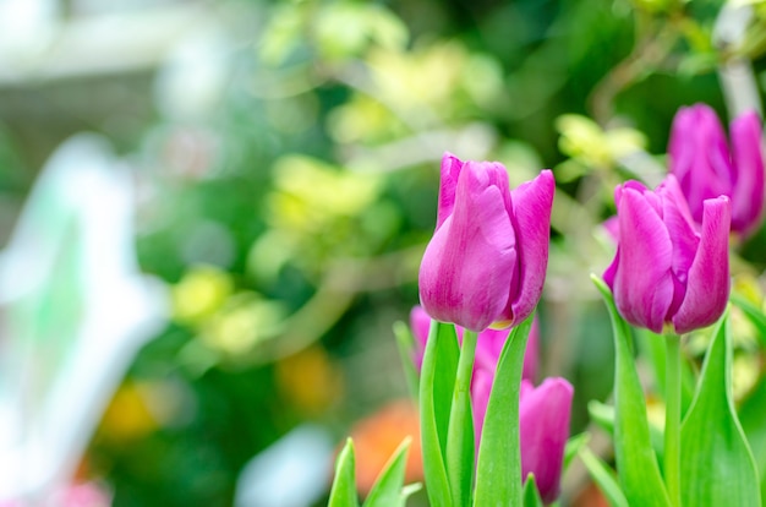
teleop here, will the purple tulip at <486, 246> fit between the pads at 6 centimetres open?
Yes.
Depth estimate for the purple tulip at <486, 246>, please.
Approx. 45.0 centimetres.
